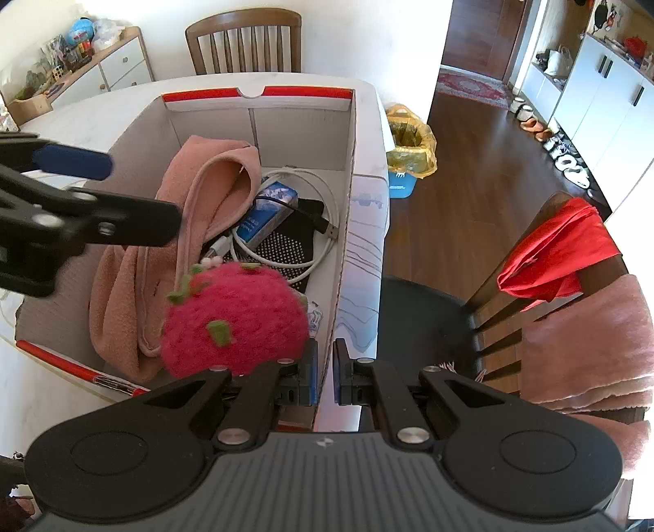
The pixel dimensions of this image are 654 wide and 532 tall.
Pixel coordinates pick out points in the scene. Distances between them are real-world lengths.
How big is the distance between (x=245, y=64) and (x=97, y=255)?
111.0 cm

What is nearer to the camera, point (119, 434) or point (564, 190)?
point (119, 434)

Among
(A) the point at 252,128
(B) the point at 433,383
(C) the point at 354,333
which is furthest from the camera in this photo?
(A) the point at 252,128

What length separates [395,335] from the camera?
1.877 ft

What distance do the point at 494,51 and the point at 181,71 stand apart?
2.56 m

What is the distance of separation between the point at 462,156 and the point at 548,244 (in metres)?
1.36

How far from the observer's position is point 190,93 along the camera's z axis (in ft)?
0.85

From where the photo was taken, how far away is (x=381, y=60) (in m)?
0.98

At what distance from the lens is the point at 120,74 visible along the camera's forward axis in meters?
0.83

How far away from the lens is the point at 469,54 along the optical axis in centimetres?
198.2

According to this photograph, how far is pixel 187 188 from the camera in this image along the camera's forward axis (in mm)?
215

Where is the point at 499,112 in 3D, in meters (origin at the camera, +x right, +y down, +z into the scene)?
(1.319, -1.213, 1.811)

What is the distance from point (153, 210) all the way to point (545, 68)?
2.88 meters

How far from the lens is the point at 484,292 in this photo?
55.0 centimetres

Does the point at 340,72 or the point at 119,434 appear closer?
the point at 119,434

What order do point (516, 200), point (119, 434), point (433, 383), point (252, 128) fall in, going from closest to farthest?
1. point (119, 434)
2. point (433, 383)
3. point (252, 128)
4. point (516, 200)

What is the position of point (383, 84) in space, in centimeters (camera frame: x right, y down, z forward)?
(24.1, -77.6, 107.5)

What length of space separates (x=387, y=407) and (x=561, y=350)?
37.5cm

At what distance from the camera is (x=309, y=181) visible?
325mm

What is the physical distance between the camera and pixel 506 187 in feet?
4.53

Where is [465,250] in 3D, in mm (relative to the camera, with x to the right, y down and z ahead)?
(576, -94, 1164)

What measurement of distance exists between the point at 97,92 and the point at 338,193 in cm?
112.2

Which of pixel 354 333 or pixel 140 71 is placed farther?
pixel 140 71
